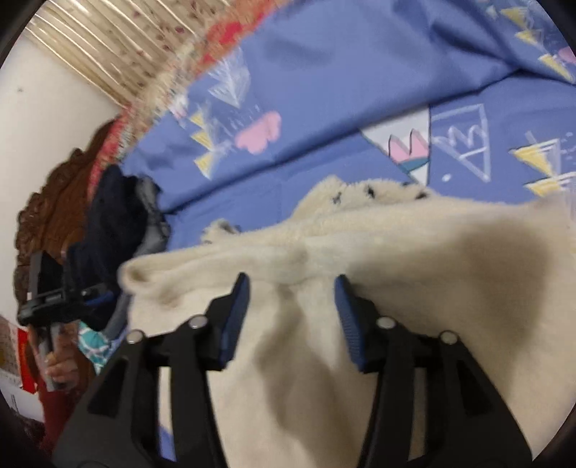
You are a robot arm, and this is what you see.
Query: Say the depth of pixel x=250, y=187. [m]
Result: approximately 0.287 meters
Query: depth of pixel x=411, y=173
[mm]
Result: approximately 164 millimeters
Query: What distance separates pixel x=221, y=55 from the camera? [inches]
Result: approximately 11.1 inches
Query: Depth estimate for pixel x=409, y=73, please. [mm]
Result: approximately 158 millimeters
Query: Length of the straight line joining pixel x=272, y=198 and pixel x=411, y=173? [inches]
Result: approximately 6.1 inches
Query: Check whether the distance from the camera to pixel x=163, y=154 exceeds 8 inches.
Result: yes
